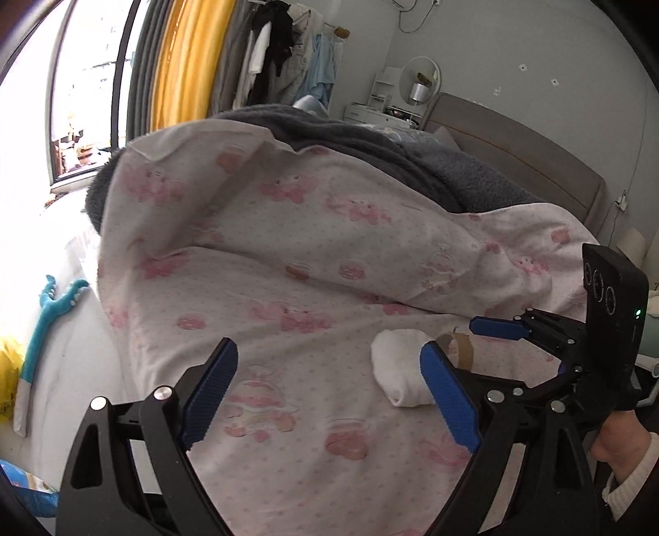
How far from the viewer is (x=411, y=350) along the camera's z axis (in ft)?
0.637

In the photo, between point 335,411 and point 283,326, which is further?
point 283,326

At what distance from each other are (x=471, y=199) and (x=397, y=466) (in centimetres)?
36.5

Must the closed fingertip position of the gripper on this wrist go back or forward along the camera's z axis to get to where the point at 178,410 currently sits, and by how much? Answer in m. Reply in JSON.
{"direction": "back", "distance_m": 0.066}

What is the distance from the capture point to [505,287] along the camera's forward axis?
0.282 metres

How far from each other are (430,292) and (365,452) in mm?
200

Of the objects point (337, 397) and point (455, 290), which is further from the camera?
point (455, 290)

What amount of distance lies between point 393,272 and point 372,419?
6.39 inches

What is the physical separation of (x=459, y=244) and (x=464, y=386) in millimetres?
250

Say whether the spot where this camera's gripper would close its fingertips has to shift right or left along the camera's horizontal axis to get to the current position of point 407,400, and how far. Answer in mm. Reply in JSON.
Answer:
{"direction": "right", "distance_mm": 61}

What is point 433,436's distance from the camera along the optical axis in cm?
15.6

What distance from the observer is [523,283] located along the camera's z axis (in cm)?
27.2

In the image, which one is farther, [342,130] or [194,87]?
[194,87]

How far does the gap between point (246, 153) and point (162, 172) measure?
0.093 metres

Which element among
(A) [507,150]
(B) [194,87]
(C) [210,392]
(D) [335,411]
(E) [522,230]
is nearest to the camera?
(C) [210,392]

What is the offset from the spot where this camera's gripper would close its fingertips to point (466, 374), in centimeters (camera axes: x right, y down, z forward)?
(5.4, 0.5, -4.8)

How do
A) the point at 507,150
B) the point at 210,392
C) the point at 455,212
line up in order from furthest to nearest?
1. the point at 507,150
2. the point at 455,212
3. the point at 210,392

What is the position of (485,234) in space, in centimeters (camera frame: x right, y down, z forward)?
(24.0, -5.9, 32.8)

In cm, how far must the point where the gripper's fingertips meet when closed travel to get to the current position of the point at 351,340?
10.2

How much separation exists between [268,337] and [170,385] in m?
0.094

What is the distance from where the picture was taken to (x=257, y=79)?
4.028 ft

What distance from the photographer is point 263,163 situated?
0.264 metres

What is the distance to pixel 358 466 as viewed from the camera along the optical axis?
0.130 m

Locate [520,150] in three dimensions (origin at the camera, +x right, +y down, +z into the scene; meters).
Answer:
(1.361, -0.864, 1.240)

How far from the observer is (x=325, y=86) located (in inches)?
61.00

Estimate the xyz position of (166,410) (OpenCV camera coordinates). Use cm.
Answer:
(-5.3, 4.5, 6.2)

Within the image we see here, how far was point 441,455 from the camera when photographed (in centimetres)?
14.1
